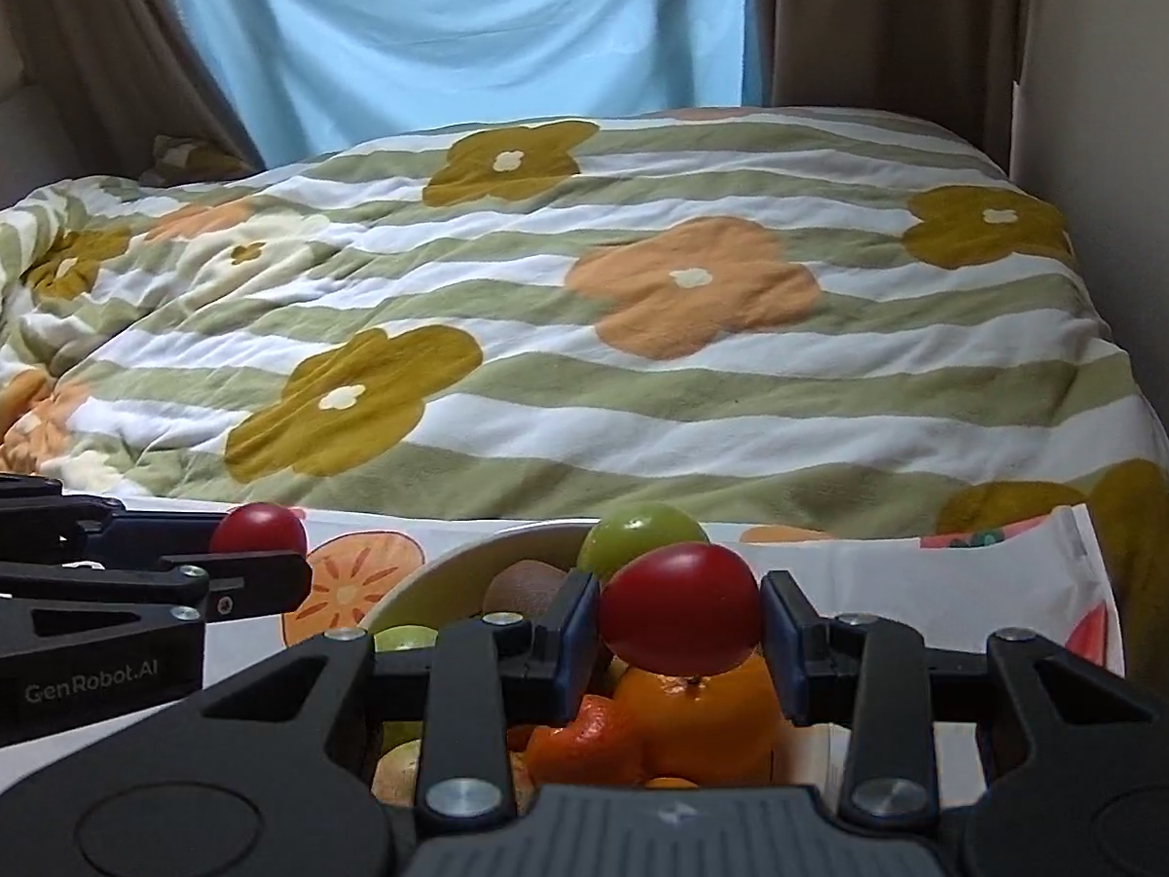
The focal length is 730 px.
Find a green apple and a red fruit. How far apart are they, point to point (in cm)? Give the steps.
Green apple: at (634, 530), depth: about 26.7 cm
Red fruit: at (682, 609), depth: about 12.7 cm
Difference in the image plane: about 1.8 cm
Depth difference = 26.7 - 12.7 = 14.0 cm
Straight-line distance = sqrt(difference in the image plane^2 + depth difference^2) = sqrt(1.8^2 + 14.0^2) = 14.1 cm
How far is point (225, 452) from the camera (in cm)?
69.3
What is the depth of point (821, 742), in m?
0.24
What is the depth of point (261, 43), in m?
1.31
